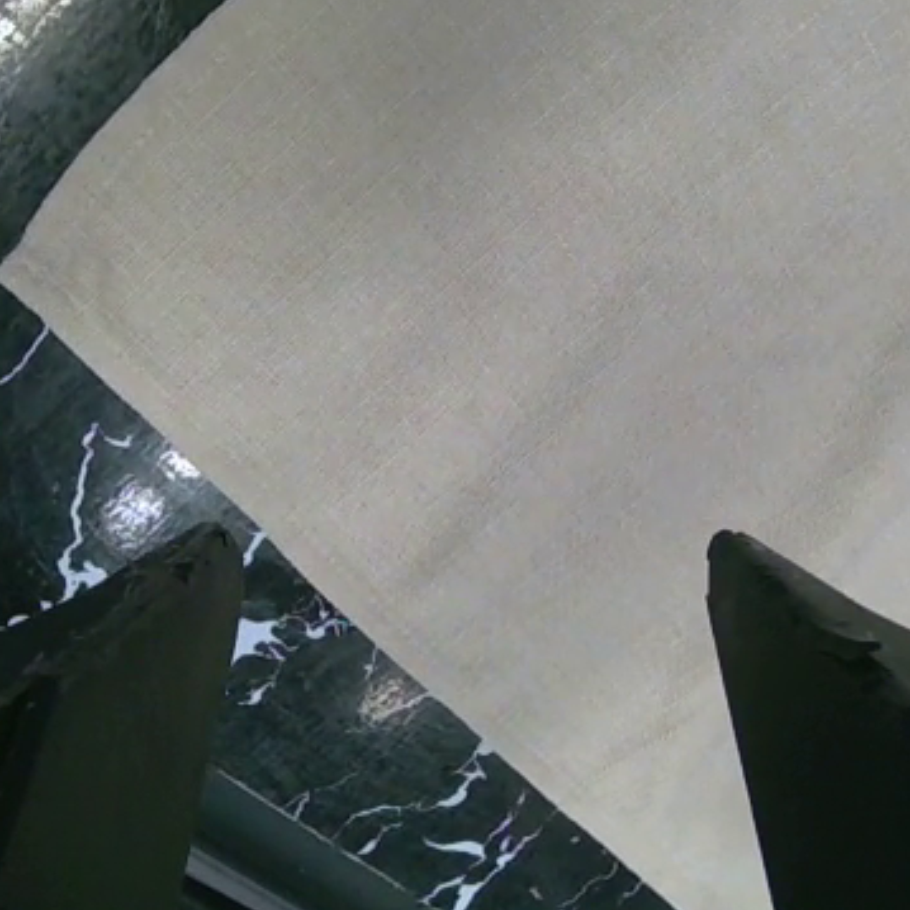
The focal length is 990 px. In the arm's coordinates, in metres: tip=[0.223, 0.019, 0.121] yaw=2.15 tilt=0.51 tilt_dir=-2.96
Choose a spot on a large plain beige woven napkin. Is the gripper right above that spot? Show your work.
Large plain beige woven napkin: at (650, 181)
Where the gripper would land: (390, 328)
Error right in the picture ≈ 0.066 m
Error up in the picture ≈ 0.036 m
Picture right, in the arm's axes = (cos(yaw), sin(yaw)) = (cos(2.15), sin(2.15)) = (-0.547, 0.837)
Picture up, in the arm's axes = (-sin(yaw), cos(yaw)) = (-0.837, -0.547)
Move = error right · picture right + error up · picture up = 0.066 · (-0.547, 0.837) + 0.036 · (-0.837, -0.547) = (-0.066, 0.036) m
New position = tip + move = (0.223, 0.019) + (-0.066, 0.036) = (0.157, 0.055) m
Distance to move = √((-0.066)² + 0.036²) = 0.075 m
Lined up (within 0.02 m)? 0.075 ≥ 0.02, so no
